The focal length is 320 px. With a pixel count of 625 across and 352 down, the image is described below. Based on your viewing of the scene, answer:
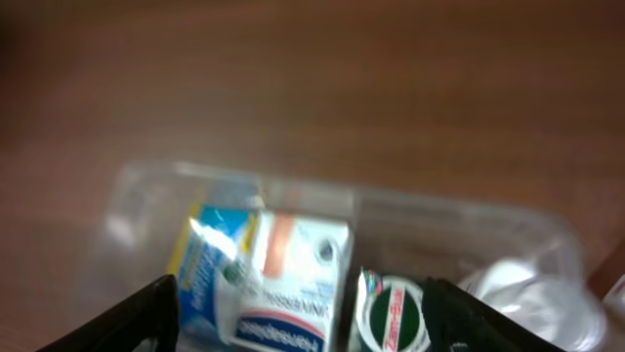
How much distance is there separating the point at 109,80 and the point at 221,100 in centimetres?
22.5

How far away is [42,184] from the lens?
1.433 feet

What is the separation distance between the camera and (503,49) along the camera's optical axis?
359mm

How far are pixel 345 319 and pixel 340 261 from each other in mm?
60

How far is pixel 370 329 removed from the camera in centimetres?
23.2

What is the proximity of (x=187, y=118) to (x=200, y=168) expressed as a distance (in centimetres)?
8.8

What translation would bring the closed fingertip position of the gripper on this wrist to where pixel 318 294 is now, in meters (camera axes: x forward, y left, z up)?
(0.145, -0.007, -0.056)

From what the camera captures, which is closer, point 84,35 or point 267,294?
point 267,294

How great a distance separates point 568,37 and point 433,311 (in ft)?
1.335

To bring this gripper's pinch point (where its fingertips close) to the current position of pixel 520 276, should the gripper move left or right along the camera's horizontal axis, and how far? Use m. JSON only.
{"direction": "right", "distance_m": 0.114}

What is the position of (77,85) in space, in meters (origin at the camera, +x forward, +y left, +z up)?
(0.524, 0.387, 0.149)

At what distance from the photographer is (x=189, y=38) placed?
20.01 inches

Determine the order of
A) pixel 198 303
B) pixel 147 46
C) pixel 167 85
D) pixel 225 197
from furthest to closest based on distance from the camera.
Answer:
1. pixel 147 46
2. pixel 167 85
3. pixel 225 197
4. pixel 198 303

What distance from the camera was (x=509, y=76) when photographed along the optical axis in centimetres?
34.2

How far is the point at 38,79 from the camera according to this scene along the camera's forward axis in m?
0.560

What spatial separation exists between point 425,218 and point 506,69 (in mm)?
198

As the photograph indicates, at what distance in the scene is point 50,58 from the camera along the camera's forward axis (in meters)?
0.583

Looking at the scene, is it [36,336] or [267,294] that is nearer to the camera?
[267,294]

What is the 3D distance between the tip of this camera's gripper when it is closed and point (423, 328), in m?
0.170

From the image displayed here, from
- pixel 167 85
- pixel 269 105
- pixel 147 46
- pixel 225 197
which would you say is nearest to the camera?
pixel 225 197

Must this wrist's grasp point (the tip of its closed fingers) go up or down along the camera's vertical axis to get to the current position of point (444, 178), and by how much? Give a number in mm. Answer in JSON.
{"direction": "up", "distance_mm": 31}

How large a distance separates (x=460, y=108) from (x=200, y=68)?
14.12 inches

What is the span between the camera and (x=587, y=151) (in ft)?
0.944

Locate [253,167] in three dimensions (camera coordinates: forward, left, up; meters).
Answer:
(0.366, 0.065, 0.008)

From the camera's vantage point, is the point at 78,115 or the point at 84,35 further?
the point at 84,35

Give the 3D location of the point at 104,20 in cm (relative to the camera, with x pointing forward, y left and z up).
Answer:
(59.8, 39.0, 29.5)

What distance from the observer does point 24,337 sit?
33.6 cm
